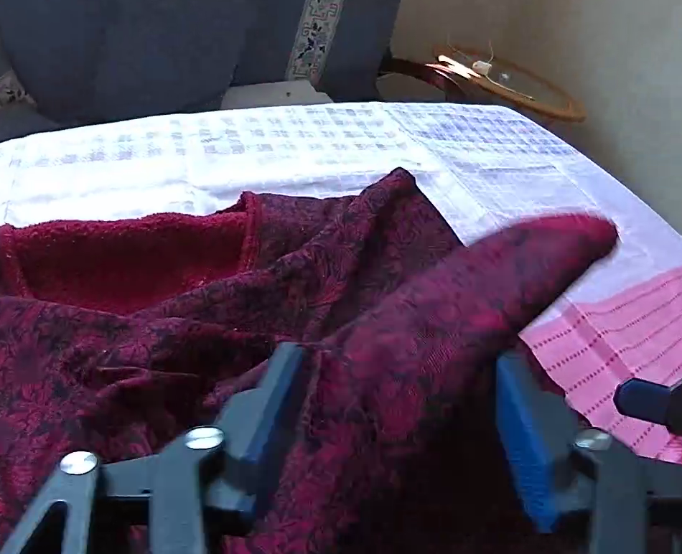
camera proximity the spot at pixel x=426, y=74 vs the red cloth at x=34, y=363 ... the red cloth at x=34, y=363
distance from camera to the tablecloth at x=265, y=161 ... 14.9 inches
the spot at pixel x=232, y=182 distance from viewpoint ... 13.7 inches
